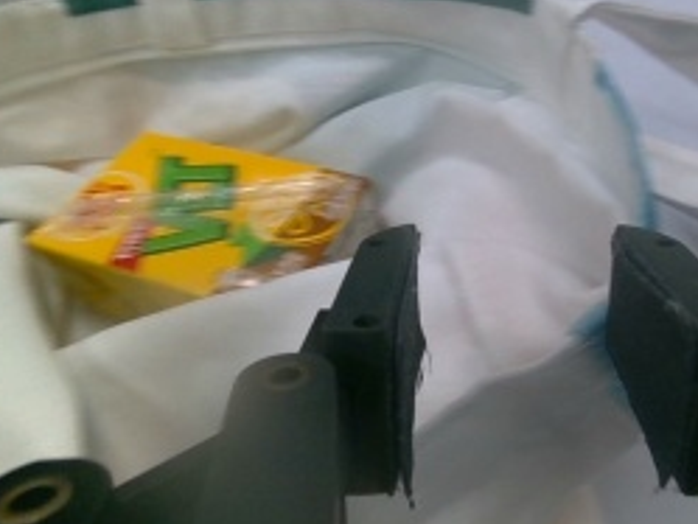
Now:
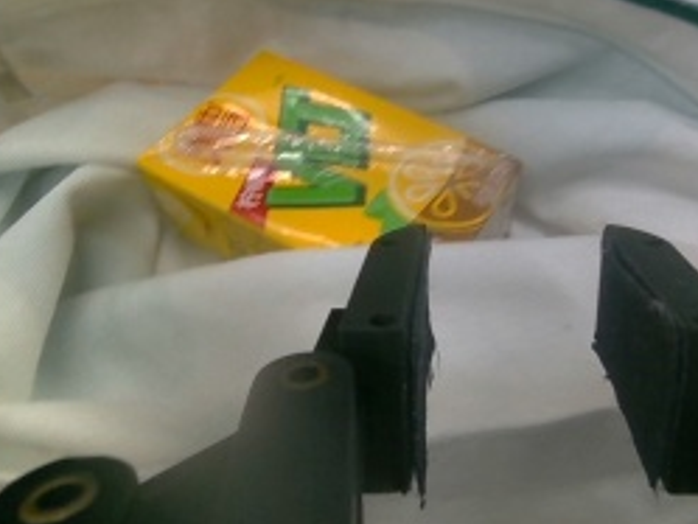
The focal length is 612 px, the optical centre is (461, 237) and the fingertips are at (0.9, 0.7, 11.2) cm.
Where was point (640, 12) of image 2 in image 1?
[420, 4]
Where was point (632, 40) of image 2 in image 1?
[422, 33]
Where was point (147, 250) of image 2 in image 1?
[55, 325]
